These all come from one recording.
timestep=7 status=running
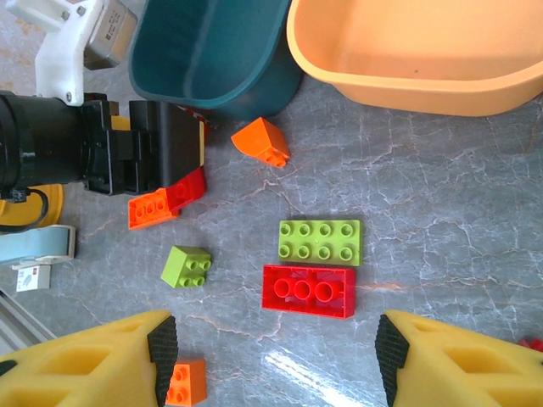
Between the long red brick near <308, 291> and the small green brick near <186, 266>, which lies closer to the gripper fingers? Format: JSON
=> {"result": "long red brick"}
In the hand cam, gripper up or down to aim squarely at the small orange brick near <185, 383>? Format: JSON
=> {"result": "down"}
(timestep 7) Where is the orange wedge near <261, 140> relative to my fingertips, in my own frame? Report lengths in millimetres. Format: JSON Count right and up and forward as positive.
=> {"right_mm": -11, "up_mm": 3, "forward_mm": 181}
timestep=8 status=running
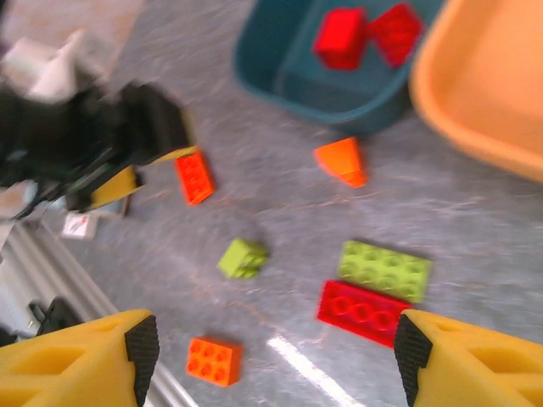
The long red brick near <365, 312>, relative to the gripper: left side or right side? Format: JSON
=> {"result": "right"}
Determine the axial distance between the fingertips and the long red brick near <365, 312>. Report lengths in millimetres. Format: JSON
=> {"result_mm": 114}
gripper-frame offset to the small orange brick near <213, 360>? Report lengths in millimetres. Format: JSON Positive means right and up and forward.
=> {"right_mm": -57, "up_mm": -190, "forward_mm": 138}
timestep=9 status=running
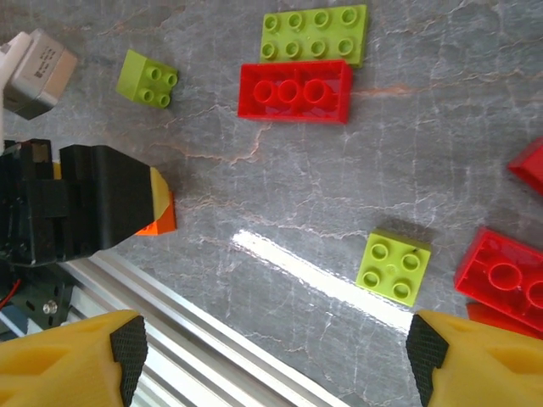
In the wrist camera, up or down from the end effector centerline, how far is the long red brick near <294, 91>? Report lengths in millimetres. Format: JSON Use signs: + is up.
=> {"up_mm": 46}
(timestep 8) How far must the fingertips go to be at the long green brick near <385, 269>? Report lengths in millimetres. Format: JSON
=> {"result_mm": 178}
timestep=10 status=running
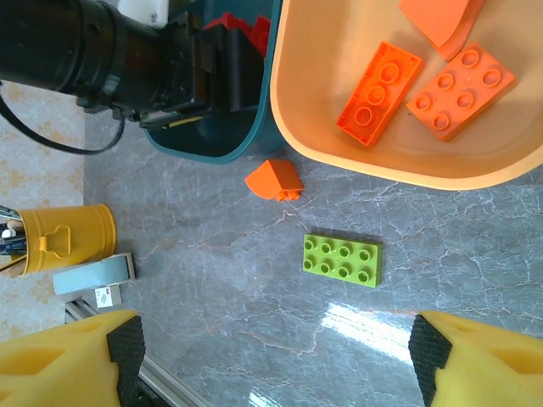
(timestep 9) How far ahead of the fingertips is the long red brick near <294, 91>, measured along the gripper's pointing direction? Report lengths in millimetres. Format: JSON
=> {"result_mm": 133}
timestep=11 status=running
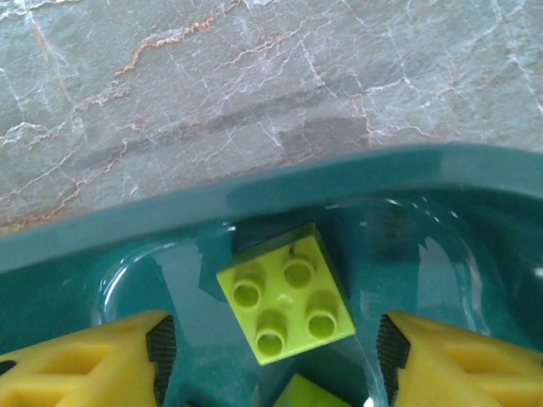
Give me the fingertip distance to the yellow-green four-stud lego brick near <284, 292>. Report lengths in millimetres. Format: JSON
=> {"result_mm": 9}
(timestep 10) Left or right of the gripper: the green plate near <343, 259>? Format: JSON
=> {"result": "right"}
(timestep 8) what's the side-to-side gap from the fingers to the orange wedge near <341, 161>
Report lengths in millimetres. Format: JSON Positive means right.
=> {"right_mm": 52}
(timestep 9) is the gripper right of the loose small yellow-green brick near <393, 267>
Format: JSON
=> {"result": false}
